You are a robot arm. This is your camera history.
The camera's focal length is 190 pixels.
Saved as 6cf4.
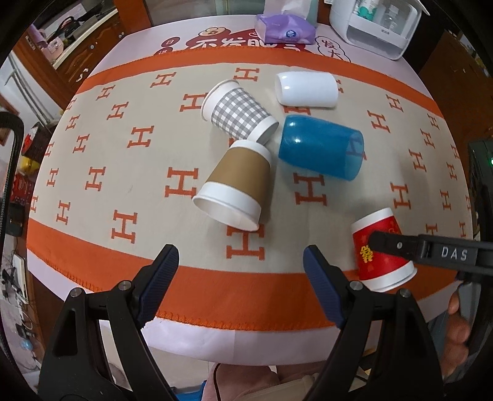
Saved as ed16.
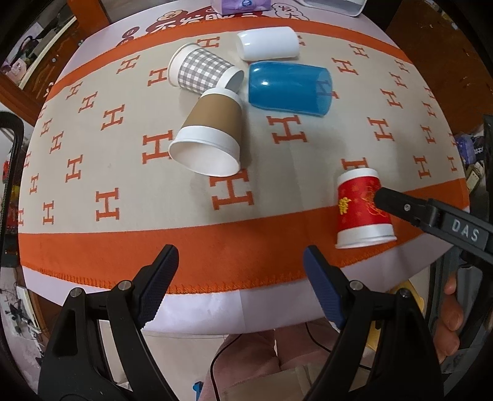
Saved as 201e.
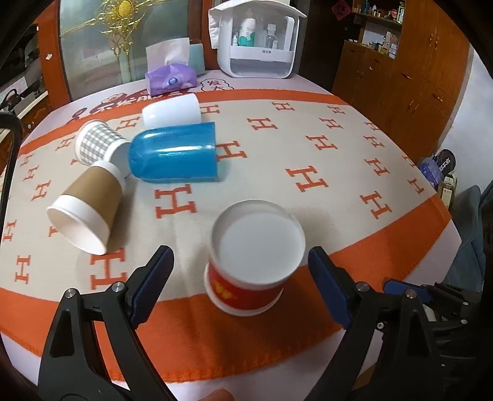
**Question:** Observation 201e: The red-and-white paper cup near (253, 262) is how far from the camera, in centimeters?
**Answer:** roughly 9.3 cm

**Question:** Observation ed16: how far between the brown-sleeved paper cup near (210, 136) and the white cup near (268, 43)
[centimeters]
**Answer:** roughly 20.6 cm

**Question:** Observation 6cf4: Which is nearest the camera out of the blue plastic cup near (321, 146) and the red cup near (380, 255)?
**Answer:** the red cup

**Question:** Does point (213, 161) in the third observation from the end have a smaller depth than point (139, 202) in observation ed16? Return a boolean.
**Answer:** false

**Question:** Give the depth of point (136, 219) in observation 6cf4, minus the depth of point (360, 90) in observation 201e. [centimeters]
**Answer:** -131.6 cm

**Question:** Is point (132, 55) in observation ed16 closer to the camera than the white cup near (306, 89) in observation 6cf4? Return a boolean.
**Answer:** false

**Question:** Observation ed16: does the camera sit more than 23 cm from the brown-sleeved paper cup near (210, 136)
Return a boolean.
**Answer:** false

